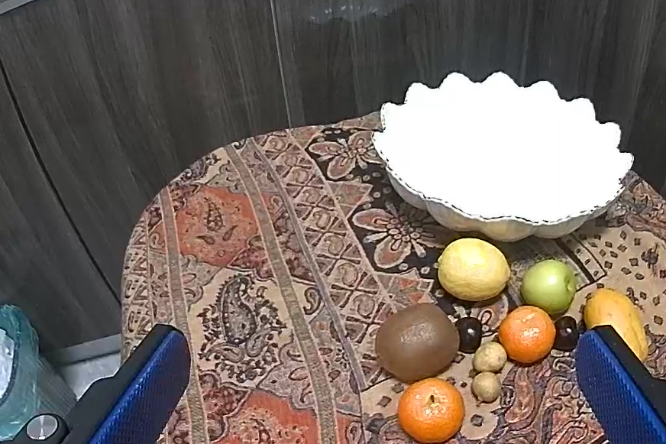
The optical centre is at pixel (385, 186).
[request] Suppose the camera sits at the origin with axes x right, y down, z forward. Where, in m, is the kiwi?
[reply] (0.026, 0.109, 0.336)
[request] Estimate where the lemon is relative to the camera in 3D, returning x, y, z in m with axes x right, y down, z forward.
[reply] (0.076, 0.063, 0.387)
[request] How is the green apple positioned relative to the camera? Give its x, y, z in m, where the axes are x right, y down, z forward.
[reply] (0.142, 0.076, 0.377)
